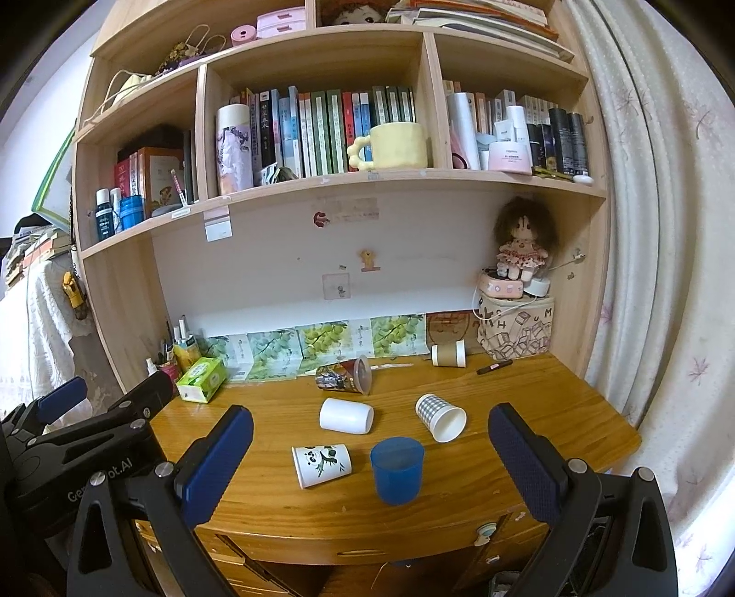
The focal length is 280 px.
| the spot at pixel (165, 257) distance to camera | 66 cm |
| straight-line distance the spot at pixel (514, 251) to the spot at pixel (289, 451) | 69 cm |
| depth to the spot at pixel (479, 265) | 74 cm |
